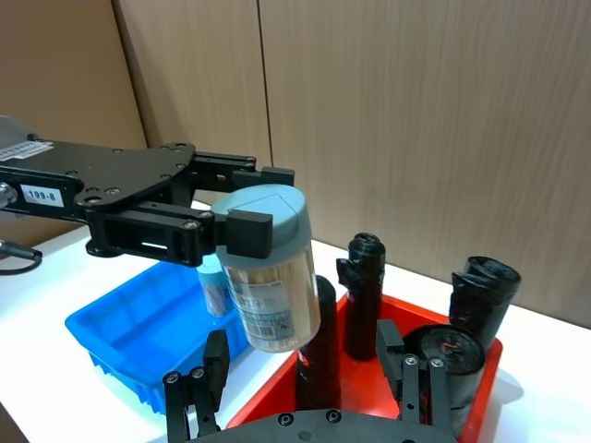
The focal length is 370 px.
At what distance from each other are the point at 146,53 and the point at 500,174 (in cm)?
71.8

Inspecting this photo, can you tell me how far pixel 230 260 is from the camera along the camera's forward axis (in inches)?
6.56

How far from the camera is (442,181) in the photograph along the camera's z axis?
50.5 cm

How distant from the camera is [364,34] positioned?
0.492 meters

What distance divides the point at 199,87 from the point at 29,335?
1.685ft

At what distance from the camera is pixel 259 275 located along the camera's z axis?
0.550 ft

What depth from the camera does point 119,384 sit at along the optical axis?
17.25 inches

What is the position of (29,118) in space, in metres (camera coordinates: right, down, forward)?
(-0.510, -0.199, 0.692)

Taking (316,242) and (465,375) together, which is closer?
(465,375)

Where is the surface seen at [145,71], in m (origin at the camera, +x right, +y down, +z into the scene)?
(-0.327, -0.331, 0.794)

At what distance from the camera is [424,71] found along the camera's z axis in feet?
1.521

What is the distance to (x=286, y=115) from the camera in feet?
2.042

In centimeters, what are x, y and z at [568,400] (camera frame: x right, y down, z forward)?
(29.4, 19.1, 38.7)

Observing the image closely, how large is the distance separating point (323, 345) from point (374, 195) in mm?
318

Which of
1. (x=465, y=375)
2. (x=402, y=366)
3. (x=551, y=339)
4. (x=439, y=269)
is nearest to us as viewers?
(x=402, y=366)

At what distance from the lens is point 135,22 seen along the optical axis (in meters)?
0.745

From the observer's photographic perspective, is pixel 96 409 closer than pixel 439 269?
Yes

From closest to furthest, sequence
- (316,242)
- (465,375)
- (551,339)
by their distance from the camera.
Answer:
1. (465,375)
2. (551,339)
3. (316,242)

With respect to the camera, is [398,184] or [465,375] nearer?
[465,375]

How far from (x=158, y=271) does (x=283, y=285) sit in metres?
0.401

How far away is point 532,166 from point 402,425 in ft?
1.412

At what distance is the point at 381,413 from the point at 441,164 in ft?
1.062

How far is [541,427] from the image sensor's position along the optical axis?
363 millimetres
